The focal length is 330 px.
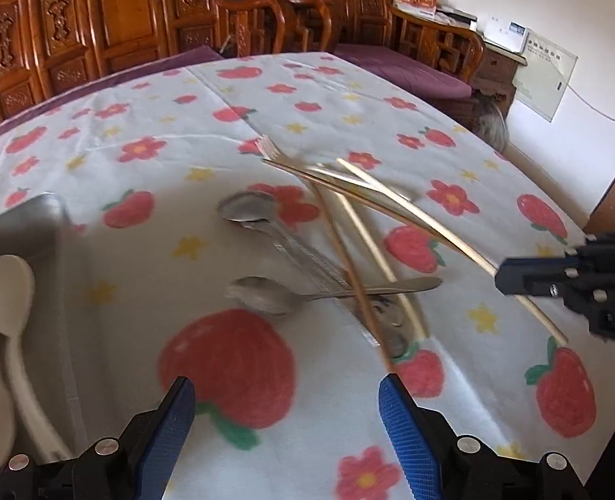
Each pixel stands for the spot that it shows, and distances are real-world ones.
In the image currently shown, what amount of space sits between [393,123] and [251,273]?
12.22 inches

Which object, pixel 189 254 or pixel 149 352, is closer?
pixel 149 352

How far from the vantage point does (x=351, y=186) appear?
294mm

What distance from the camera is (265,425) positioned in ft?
0.494

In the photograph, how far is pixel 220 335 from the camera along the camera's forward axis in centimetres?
18.3

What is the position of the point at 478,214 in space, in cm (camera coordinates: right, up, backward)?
(17.0, 4.0, -29.6)

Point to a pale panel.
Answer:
[544, 75]

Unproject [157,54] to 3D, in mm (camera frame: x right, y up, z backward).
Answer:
(-521, 736, -951)

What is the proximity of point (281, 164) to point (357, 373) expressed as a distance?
0.204 metres

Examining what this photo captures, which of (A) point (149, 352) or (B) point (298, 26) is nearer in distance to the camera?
(A) point (149, 352)

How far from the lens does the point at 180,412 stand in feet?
0.303

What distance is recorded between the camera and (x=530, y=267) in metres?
0.149

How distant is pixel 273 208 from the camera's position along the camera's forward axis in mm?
238

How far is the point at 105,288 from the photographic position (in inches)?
7.70

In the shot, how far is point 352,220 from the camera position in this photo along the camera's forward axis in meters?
0.263

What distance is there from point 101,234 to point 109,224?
0.040ft

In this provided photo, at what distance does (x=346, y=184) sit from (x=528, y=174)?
169.4cm

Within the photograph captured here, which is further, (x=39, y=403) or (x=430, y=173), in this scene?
(x=430, y=173)
